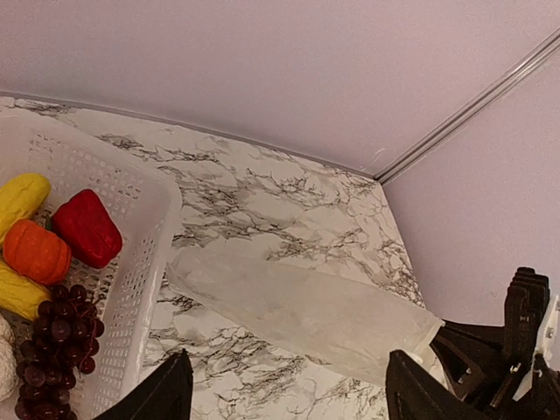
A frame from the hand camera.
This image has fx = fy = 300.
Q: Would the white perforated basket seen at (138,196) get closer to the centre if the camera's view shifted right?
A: No
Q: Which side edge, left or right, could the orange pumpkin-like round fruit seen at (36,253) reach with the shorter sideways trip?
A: Left
